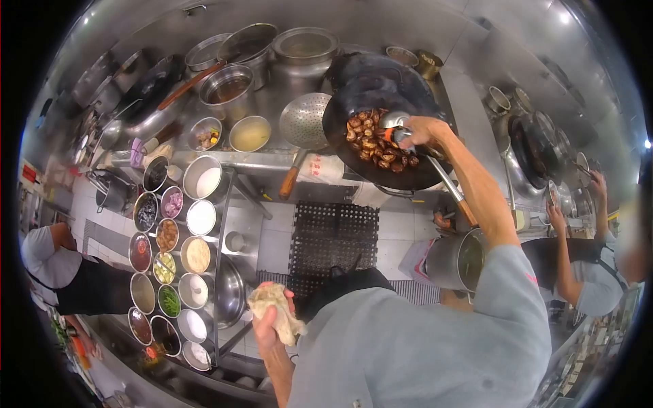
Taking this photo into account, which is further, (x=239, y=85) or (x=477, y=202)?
(x=239, y=85)

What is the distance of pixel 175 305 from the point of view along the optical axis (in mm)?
507

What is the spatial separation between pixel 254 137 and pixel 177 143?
1.447 ft

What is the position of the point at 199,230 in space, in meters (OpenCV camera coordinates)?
(-0.429, 0.096, 0.550)

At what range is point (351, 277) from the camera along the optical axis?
1.37 m

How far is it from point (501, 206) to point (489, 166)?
755 millimetres

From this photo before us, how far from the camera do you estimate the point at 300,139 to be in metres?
0.77

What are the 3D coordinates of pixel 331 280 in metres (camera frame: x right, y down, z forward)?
(-0.033, 0.542, 1.332)

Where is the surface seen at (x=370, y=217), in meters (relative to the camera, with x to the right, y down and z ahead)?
(0.247, 0.127, 1.505)

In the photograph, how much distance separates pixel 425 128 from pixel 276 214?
3.986 feet

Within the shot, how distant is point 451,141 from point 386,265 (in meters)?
1.19

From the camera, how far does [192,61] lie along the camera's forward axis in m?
0.73

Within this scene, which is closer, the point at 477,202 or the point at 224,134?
the point at 477,202

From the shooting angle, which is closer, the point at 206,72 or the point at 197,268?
the point at 197,268

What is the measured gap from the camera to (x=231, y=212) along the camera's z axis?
131.2cm

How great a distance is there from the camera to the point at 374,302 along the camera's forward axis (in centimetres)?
41.6

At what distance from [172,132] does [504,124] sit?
1.71 m

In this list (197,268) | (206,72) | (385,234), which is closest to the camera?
(197,268)

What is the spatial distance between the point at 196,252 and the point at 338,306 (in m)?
0.47

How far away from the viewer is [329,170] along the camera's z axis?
0.73 metres

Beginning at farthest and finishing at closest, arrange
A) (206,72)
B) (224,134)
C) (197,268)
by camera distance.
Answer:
(224,134)
(206,72)
(197,268)

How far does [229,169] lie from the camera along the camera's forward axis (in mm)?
705

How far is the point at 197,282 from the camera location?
0.56 meters
